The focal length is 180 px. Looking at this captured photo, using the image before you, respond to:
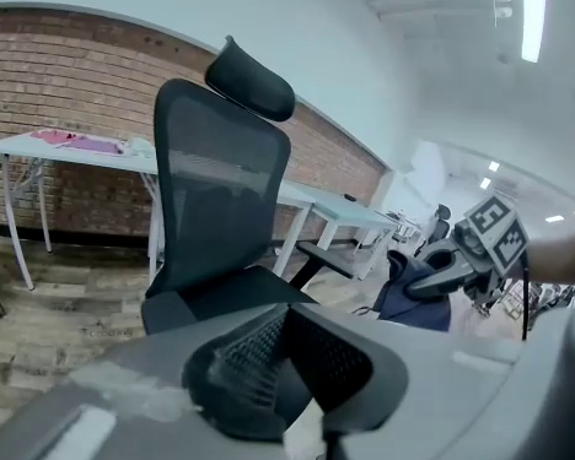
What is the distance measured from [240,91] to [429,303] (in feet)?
2.05

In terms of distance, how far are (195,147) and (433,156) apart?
4115 mm

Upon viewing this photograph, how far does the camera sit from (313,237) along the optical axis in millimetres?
2370

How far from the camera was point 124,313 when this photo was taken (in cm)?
71.3

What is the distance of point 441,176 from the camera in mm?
3519

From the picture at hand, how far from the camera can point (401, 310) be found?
0.26 m

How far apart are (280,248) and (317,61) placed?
70.06 inches

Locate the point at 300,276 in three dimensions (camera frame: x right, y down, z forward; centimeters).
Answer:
(5.4, 19.4, 76.2)

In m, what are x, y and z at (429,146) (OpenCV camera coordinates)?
(2.565, -1.441, 2.672)

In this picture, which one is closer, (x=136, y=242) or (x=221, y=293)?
(x=221, y=293)

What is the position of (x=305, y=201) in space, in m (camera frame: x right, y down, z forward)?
(0.106, -0.165, 1.078)

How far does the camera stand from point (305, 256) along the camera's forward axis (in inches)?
82.02

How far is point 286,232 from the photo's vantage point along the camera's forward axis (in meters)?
2.02

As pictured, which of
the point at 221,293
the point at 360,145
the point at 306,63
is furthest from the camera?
the point at 360,145

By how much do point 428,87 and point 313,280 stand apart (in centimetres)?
331.7

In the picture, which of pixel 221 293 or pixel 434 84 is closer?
pixel 221 293

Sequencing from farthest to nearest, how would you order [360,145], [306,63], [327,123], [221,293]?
[360,145], [327,123], [306,63], [221,293]

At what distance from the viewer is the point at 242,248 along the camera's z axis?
615 millimetres

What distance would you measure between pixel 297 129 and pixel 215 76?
48.85 inches

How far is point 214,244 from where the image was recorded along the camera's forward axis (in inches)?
19.83

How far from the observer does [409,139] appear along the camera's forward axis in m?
2.39

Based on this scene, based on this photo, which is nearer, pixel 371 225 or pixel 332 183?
pixel 371 225

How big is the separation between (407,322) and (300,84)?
148.8 cm
